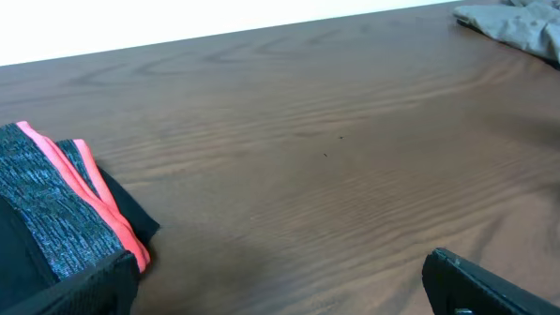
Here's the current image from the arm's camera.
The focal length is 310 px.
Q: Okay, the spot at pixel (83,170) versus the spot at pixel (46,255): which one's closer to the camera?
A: the spot at pixel (46,255)
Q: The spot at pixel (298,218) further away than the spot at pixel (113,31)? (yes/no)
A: no
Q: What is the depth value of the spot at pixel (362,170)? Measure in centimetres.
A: 33.2 centimeters
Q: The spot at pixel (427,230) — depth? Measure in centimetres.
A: 27.7 centimeters
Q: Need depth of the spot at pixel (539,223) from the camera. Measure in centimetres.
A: 28.6 centimeters
